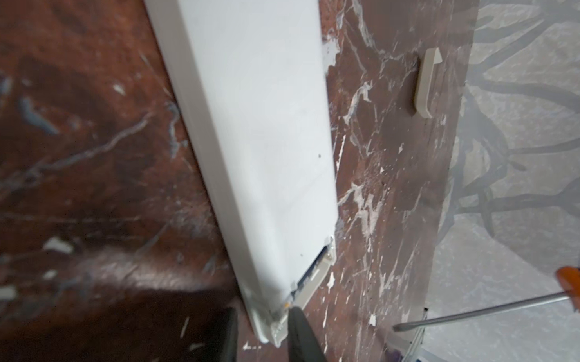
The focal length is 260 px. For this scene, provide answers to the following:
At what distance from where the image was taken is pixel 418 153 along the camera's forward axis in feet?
1.054

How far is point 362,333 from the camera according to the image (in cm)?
24.8

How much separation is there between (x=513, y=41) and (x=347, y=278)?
25.69 inches

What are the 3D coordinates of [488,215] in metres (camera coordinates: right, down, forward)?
(0.411, 0.067, 0.602)

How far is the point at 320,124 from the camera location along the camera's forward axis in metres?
0.095

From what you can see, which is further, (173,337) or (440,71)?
(440,71)

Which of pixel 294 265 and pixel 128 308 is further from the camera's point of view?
pixel 294 265

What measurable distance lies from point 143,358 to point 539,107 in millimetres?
738

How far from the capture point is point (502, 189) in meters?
0.590

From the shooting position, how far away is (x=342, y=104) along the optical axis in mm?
146

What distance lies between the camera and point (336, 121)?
0.469 feet

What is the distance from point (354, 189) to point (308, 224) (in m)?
0.086

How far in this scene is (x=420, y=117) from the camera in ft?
0.977

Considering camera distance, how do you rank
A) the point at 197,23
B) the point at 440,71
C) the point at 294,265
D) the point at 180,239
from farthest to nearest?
the point at 440,71 > the point at 294,265 > the point at 180,239 > the point at 197,23

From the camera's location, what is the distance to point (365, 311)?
0.246 m

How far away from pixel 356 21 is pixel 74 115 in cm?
14.0

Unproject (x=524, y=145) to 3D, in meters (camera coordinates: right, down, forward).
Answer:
(0.461, -0.067, 0.573)

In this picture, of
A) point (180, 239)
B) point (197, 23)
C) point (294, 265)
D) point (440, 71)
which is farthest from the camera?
point (440, 71)

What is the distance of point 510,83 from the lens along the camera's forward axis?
58.3 cm

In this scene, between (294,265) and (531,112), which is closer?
(294,265)

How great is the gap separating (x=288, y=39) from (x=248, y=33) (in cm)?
1.6

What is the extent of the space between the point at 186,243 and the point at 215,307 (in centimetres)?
2.8

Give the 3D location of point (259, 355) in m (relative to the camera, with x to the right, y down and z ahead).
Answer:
(-0.014, 0.072, 0.118)
